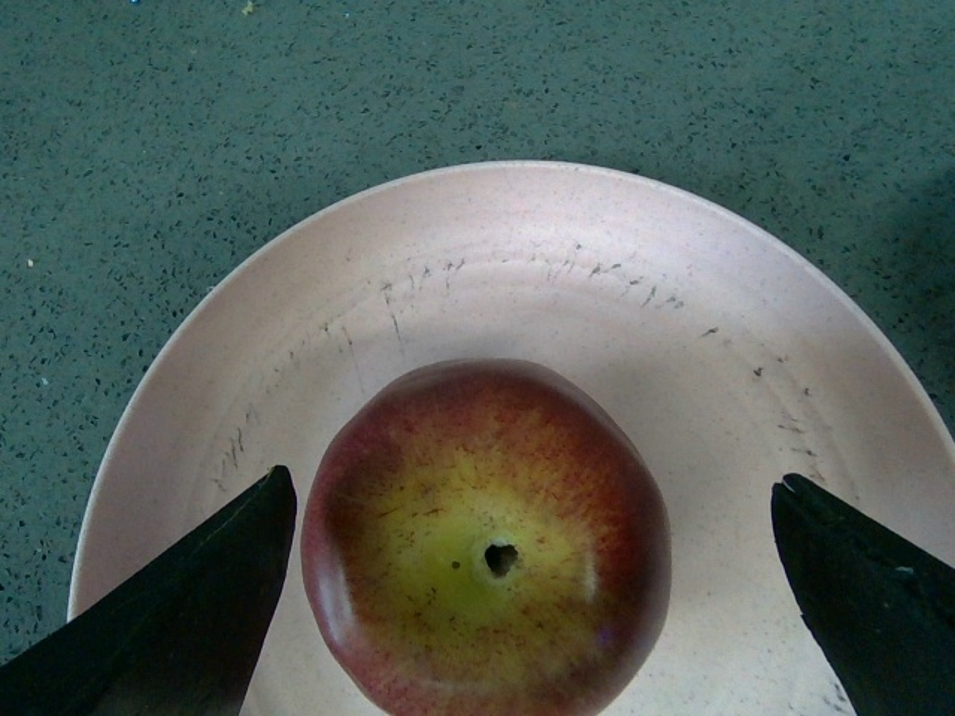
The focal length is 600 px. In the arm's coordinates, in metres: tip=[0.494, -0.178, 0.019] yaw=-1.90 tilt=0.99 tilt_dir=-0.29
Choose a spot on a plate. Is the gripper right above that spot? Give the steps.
Plate: at (737, 366)
Going straight down, the gripper lands at: (528, 492)
Offset right in the image ≈ 0.068 m
Offset up in the image ≈ 0.055 m
Image right, in the arm's axes = (cos(yaw), sin(yaw)) = (cos(-1.90), sin(-1.90)) = (-0.323, -0.946)
Image up, in the arm's axes = (-sin(yaw), cos(yaw)) = (0.946, -0.323)
Move = offset right × image right + offset up × image up = 0.068 × (-0.323, -0.946) + 0.055 × (0.946, -0.323) = (0.030, -0.082) m
Goal = tip + move = (0.494, -0.178) + (0.030, -0.082) = (0.524, -0.260) m
Distance to move = √(0.030² + (-0.082)²) = 0.087 m
Lined up (within 0.02 m)? 0.087 ≥ 0.02, so no
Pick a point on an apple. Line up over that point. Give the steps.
Apple: at (485, 533)
Going straight down, the gripper lands at: (528, 492)
Offset right in the image ≈ -0.007 m
Offset up in the image ≈ -0.007 m
Image right, in the arm's axes = (cos(yaw), sin(yaw)) = (cos(-1.90), sin(-1.90)) = (-0.323, -0.946)
Image up, in the arm's axes = (-sin(yaw), cos(yaw)) = (0.946, -0.323)
Move = offset right × image right + offset up × image up = -0.007 × (-0.323, -0.946) + (-0.007) × (0.946, -0.323) = (-0.004, 0.009) m
Goal = tip + move = (0.494, -0.178) + (-0.004, 0.009) = (0.490, -0.169) m
Distance to move = √((-0.004)² + 0.009²) = 0.010 m
Lined up already (within 0.02 m)? 0.010 < 0.02, so yes
